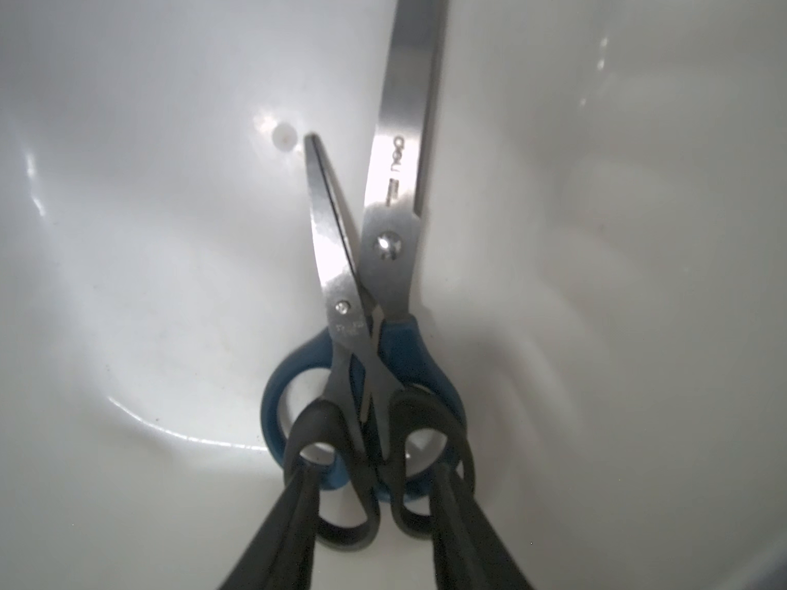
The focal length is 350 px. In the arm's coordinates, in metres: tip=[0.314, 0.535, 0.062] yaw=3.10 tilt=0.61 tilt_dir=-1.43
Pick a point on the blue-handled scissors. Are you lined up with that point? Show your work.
Blue-handled scissors: pixel (390, 231)
Spot straight below the gripper: (380, 471)
Gap right in the image ≈ 0.005 m
Gap up in the image ≈ 0.062 m
Image right, in the arm's axes = (cos(yaw), sin(yaw)) = (cos(3.10), sin(3.10)) = (-0.999, 0.042)
Image up, in the arm's axes = (-sin(yaw), cos(yaw)) = (-0.042, -0.999)
Move = gap right × image right + gap up × image up = 0.005 × (-0.999, 0.042) + 0.062 × (-0.042, -0.999) = (-0.008, -0.062) m
New position = tip + move = (0.314, 0.535) + (-0.008, -0.062) = (0.306, 0.473) m
Distance to move = √((-0.008)² + (-0.062)²) = 0.063 m
Lined up (within 0.02 m)? 0.063 ≥ 0.02, so no
